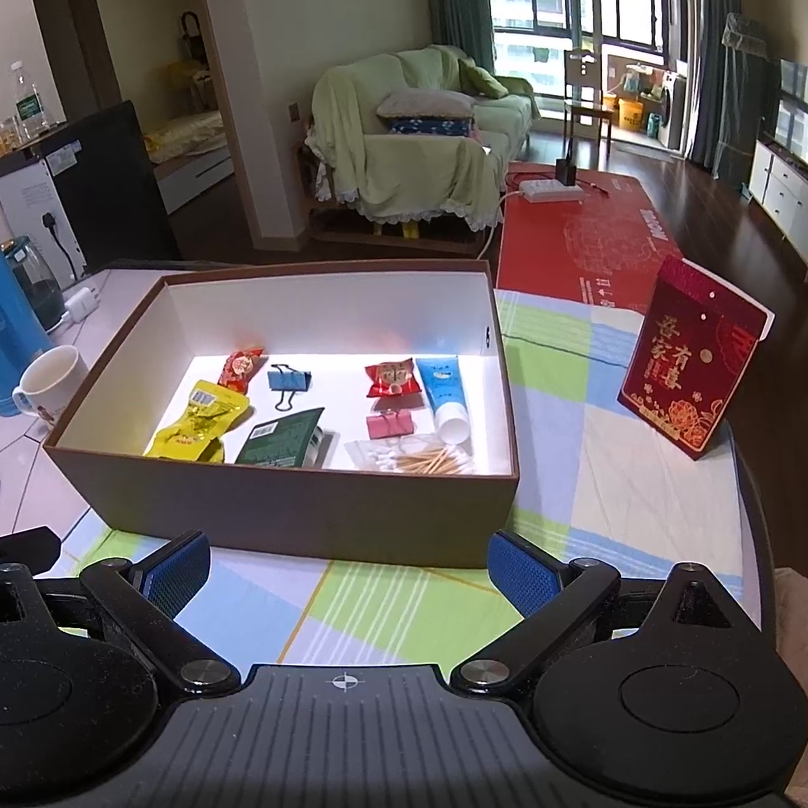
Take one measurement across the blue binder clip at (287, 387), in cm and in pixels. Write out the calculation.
Actual span ~ 4.2 cm
Edge pixels: (269, 387), (308, 387)
Span in pixels = 308 - 269 = 39 px
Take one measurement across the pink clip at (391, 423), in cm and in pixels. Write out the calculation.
Actual span ~ 4.1 cm
Edge pixels: (367, 428), (412, 420)
Span in pixels = sqrt((412 - 367)**2 + (428 - 420)**2) = 46 px
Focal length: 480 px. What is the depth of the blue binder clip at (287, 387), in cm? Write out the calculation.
Depth = focal length * actual span / span in pixels = 480 * 4.2 / 39 = 51.7 cm
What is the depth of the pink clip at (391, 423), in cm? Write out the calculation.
Depth = focal length * actual span / span in pixels = 480 * 4.1 / 46 = 42.8 cm
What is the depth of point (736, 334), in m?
0.28
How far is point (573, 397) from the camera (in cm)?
43.9
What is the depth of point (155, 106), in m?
3.55
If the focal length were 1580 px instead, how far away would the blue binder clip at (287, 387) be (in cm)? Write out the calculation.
Depth = focal length * actual span / span in pixels = 1580 * 4.2 / 39 = 170.2 cm
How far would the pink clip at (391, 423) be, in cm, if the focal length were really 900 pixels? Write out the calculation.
Depth = focal length * actual span / span in pixels = 900 * 4.1 / 46 = 80.2 cm
